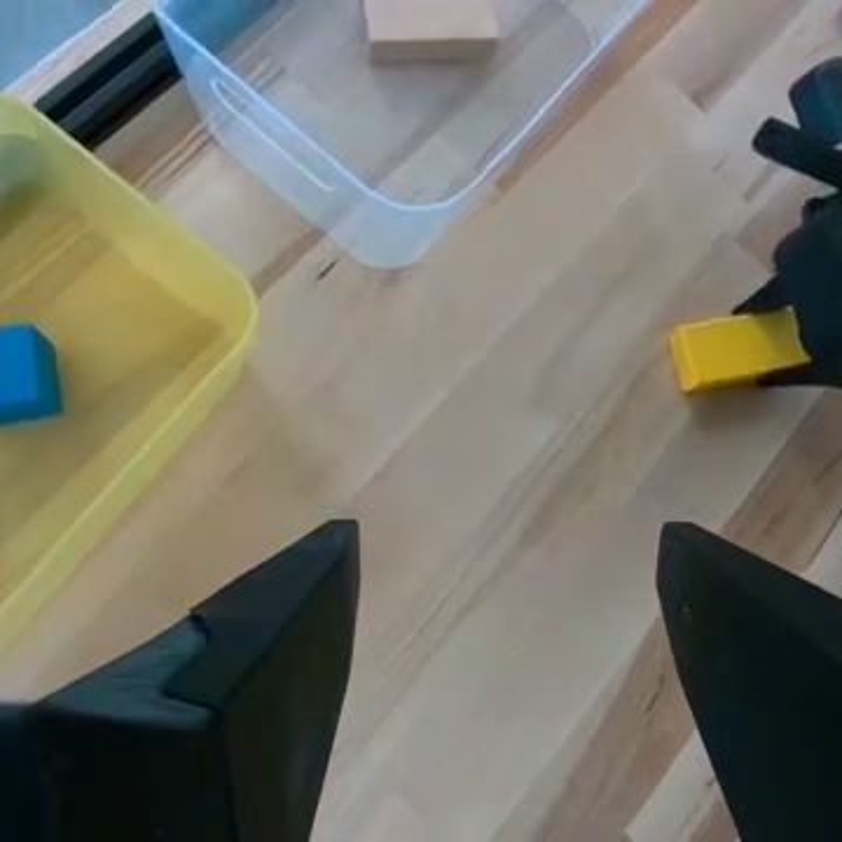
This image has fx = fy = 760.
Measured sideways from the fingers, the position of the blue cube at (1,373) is 6.8 inches left.
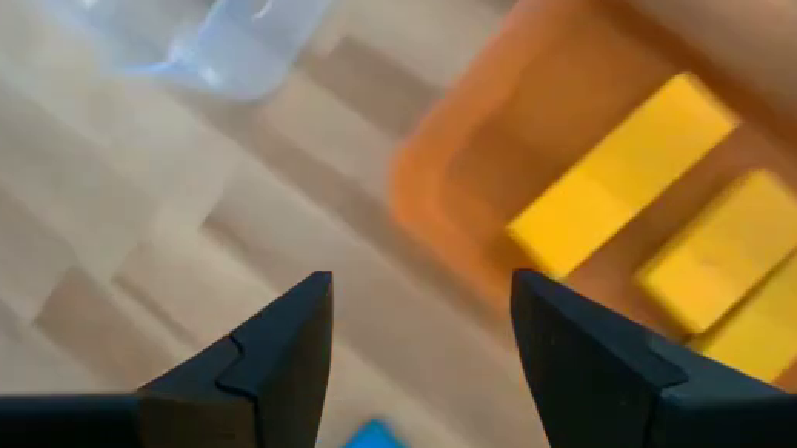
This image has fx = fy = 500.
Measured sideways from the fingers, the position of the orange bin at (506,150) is 1.8 inches right.
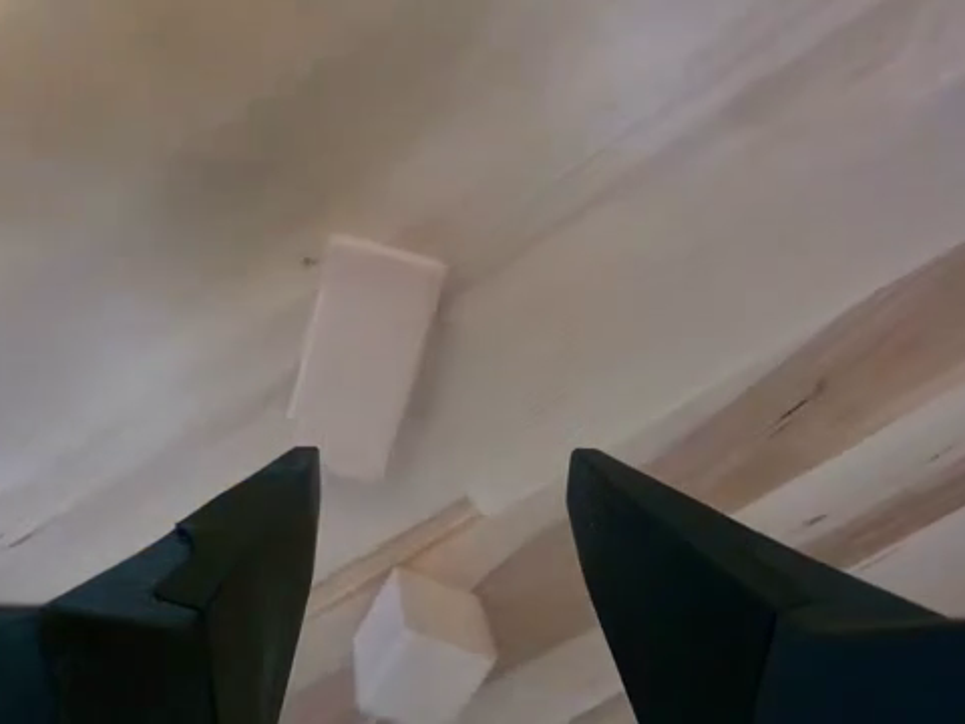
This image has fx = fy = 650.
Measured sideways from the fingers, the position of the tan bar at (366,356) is 0.7 inches left.
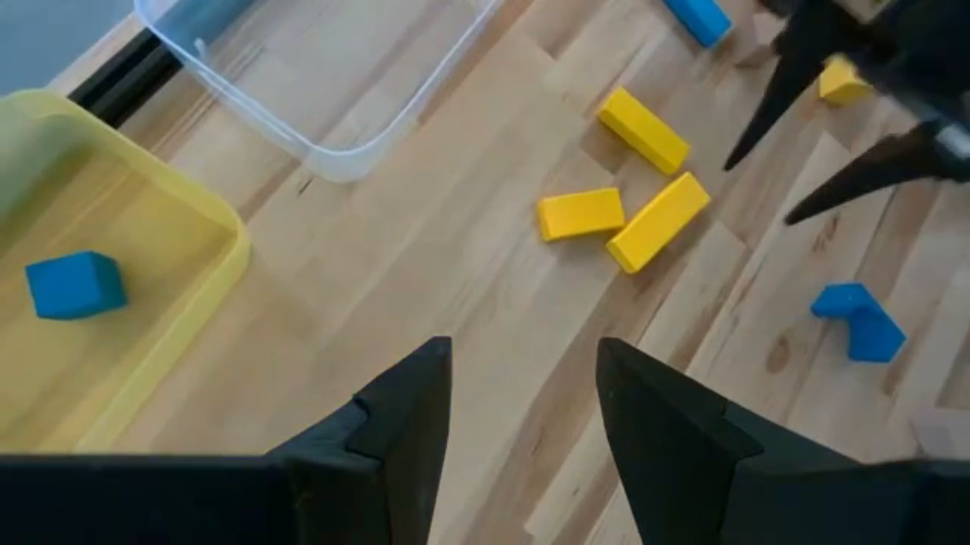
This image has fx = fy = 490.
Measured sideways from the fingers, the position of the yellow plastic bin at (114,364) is 9.0 inches left.
